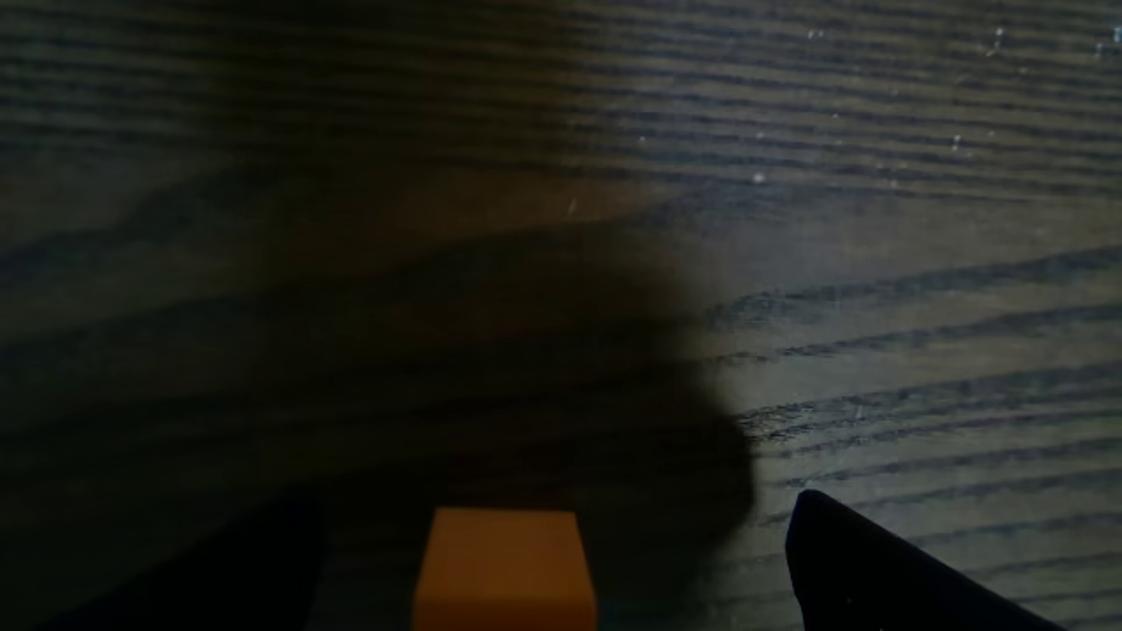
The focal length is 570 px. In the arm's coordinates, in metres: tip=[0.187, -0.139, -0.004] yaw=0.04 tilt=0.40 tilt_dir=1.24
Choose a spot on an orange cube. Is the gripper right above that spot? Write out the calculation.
Orange cube: pixel (504, 565)
Spot straight below the gripper: (550, 527)
Error right in the picture ≈ -0.008 m
Error up in the picture ≈ -0.001 m
Picture right, in the arm's axes = (cos(yaw), sin(yaw)) = (cos(0.04), sin(0.04)) = (0.999, 0.040)
Picture up, in the arm's axes = (-sin(yaw), cos(yaw)) = (-0.040, 0.999)
Move = error right × picture right + error up × picture up = -0.008 × (0.999, 0.040) + (-0.001) × (-0.040, 0.999) = (-0.008, -0.001) m
Target = tip + move = (0.187, -0.139) + (-0.008, -0.001) = (0.179, -0.140) m
Distance to move = √((-0.008)² + (-0.001)²) = 0.008 m
Lined up (within 0.02 m)? 0.008 < 0.02, so yes
